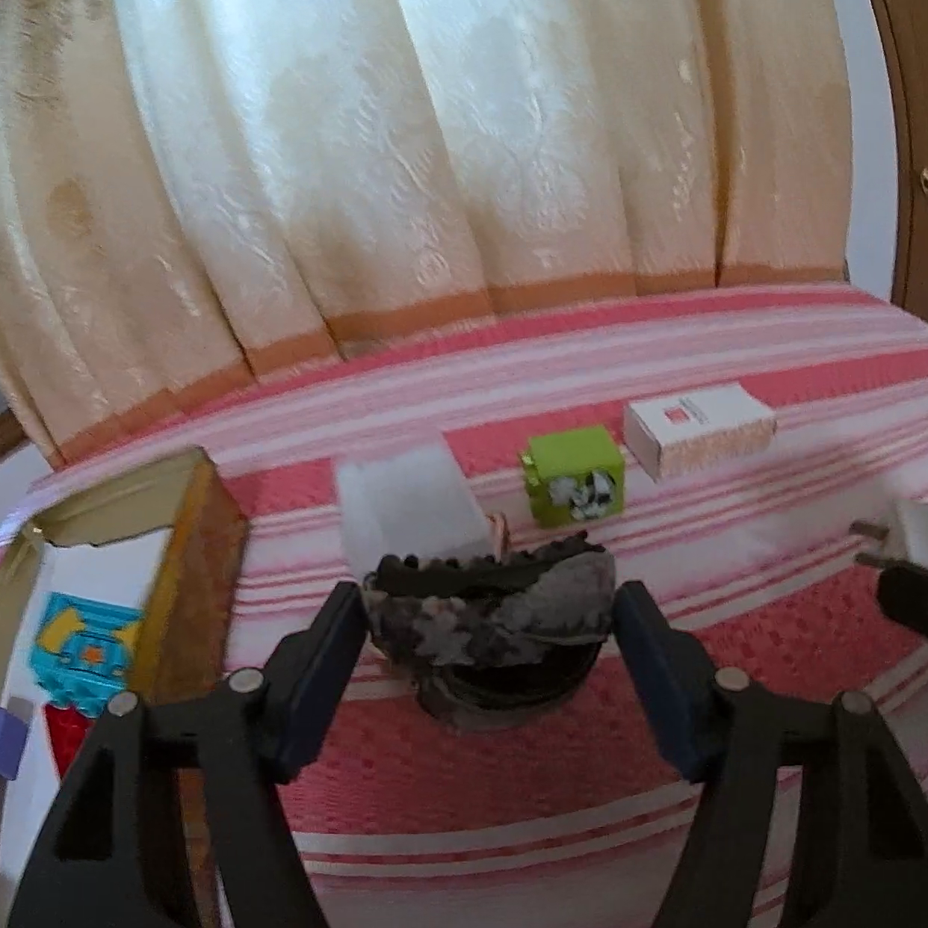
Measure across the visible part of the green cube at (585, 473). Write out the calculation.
Real size ≈ 4.4 cm
Edge pixels: (525, 486), (624, 466)
Size in the image = sqrt((624 - 525)^2 + (486 - 466)^2) = 101 px
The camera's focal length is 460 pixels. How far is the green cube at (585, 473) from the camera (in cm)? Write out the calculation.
Depth = focal length * real size / size in the image = 460 * 4.4 / 101 = 20.0 cm
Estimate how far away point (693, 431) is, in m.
0.209
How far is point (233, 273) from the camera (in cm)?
33.0
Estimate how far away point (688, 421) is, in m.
0.215
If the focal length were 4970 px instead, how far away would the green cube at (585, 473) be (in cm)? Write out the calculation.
Depth = focal length * real size / size in the image = 4970 * 4.4 / 101 = 216.5 cm
